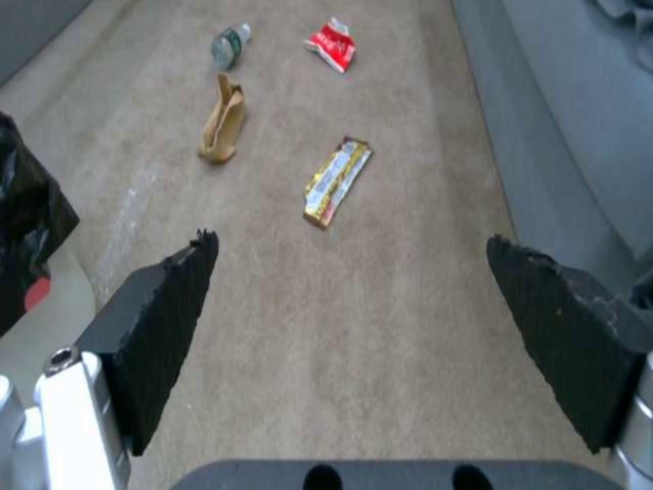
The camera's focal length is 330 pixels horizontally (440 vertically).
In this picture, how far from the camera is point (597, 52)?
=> The depth is 38.0 centimetres.
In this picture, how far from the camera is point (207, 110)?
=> The depth is 80.3 centimetres.
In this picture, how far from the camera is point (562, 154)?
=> The depth is 45.6 centimetres.
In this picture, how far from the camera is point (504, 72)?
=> The depth is 65.7 centimetres.
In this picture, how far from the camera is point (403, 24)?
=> The depth is 101.9 centimetres.
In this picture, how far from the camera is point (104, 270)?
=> The depth is 57.0 centimetres.
